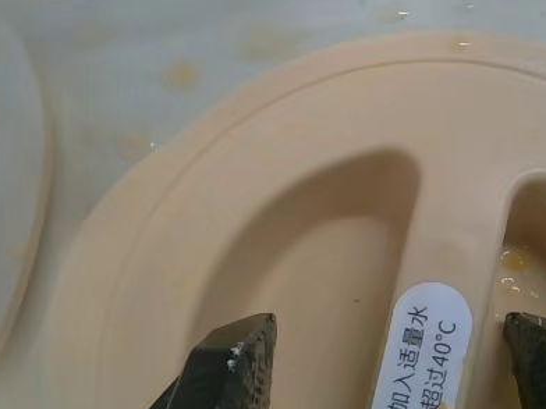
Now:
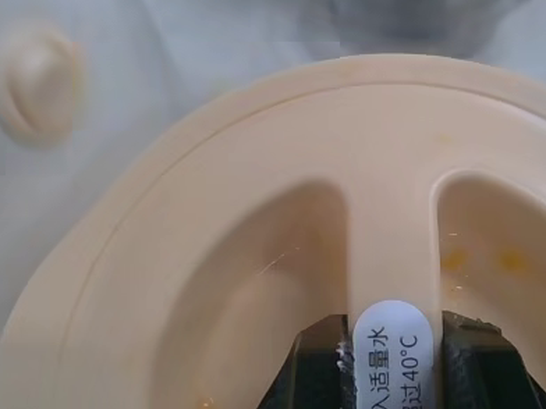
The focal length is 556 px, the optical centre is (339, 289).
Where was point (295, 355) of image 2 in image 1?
on the gripper
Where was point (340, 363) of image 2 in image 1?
on the gripper
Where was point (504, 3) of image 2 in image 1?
out of view
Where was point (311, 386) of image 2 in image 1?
on the gripper
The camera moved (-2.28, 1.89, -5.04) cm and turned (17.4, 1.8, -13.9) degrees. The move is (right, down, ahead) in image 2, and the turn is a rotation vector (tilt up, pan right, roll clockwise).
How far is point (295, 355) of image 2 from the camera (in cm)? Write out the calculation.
In image 1: it moves with the camera, so can't triangulate
Depth by eye ≈ 8.1 cm
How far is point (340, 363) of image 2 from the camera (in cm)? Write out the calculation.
In image 1: it moves with the camera, so can't triangulate
Depth by eye ≈ 7.7 cm
